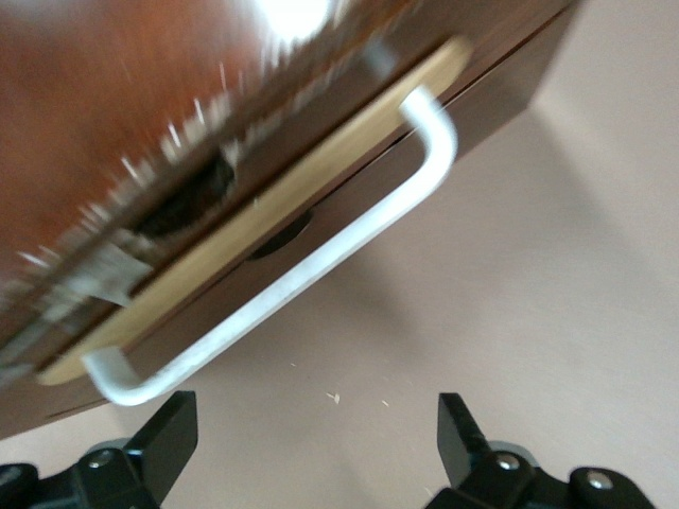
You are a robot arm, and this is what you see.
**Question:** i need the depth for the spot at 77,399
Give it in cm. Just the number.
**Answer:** 21.8

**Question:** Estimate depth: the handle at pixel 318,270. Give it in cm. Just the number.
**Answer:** 14.7

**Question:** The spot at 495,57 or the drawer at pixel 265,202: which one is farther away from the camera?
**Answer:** spot at 495,57

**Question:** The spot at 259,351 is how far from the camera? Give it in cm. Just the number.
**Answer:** 31.6

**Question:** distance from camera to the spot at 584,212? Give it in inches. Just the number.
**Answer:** 10.6

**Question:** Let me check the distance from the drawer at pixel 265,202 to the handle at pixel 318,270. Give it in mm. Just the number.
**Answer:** 31

